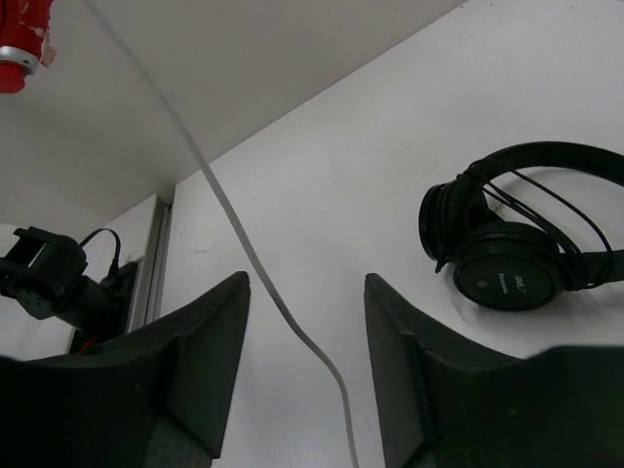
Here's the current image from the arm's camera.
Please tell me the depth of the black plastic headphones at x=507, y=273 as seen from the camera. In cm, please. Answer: ~25.1 centimetres
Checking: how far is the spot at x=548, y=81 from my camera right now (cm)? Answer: ~43.0 centimetres
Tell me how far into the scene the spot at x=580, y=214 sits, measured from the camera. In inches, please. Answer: ~11.9 inches
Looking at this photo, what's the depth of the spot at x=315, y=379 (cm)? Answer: ~31.9 centimetres
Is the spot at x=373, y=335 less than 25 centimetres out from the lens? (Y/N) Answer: Y
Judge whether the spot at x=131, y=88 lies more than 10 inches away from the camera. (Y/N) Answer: Y
